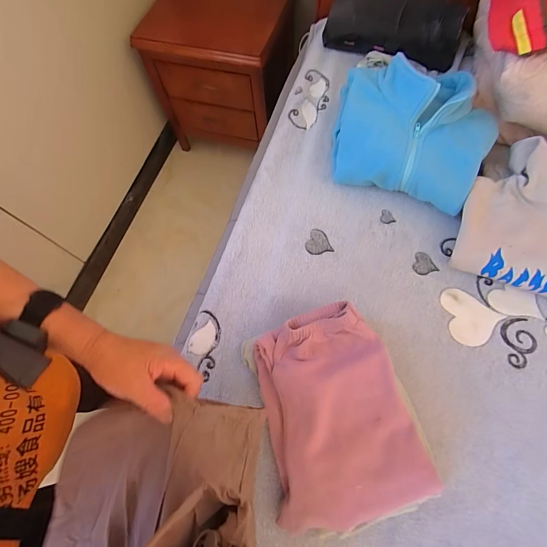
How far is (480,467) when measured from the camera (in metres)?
0.453

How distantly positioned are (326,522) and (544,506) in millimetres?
314

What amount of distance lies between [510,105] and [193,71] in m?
0.909

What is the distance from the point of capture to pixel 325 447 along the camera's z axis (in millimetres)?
416

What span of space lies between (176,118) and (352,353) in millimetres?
1215

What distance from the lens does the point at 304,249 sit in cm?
59.2

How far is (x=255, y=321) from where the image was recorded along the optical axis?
0.545 metres

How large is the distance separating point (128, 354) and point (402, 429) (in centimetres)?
35.8

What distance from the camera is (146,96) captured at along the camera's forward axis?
1.163 meters

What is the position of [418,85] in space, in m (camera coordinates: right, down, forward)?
(0.253, -0.328, 0.541)

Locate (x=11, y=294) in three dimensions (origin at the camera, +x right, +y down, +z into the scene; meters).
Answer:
(-0.260, 0.021, 0.307)

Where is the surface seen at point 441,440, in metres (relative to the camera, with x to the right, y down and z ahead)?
(0.255, 0.253, 0.471)

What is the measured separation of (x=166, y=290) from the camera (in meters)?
1.200

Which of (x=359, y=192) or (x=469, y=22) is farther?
(x=469, y=22)

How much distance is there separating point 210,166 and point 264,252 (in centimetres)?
94.4

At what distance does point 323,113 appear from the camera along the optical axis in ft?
2.331

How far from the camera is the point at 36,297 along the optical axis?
0.320m

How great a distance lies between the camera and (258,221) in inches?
24.48

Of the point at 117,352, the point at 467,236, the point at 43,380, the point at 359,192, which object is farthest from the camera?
the point at 359,192

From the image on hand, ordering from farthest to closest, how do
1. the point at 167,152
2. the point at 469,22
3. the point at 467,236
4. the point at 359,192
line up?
the point at 167,152
the point at 469,22
the point at 359,192
the point at 467,236

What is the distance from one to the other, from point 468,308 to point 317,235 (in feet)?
0.970

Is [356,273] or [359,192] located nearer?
[356,273]

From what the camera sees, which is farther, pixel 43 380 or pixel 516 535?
pixel 43 380
